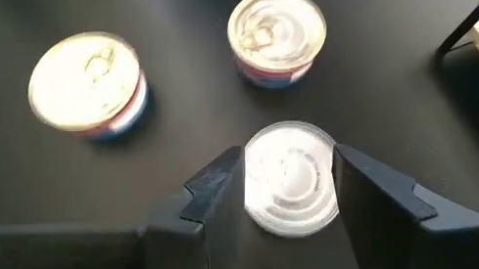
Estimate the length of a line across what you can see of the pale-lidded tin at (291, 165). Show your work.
Real size: about 8.8 cm
Endpoints: (291, 121), (291, 237)
Apparent size = 237 - 121 = 116 px
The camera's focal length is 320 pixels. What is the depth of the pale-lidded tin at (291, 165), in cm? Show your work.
Depth = focal length * real size / apparent size = 320 * 8.8 / 116 = 24.3 cm
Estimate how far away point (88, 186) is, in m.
0.270
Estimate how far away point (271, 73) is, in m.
0.280
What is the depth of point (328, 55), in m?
0.329
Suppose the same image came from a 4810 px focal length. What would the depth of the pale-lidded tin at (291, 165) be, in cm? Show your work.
Depth = focal length * real size / apparent size = 4810 * 8.8 / 116 = 364.9 cm
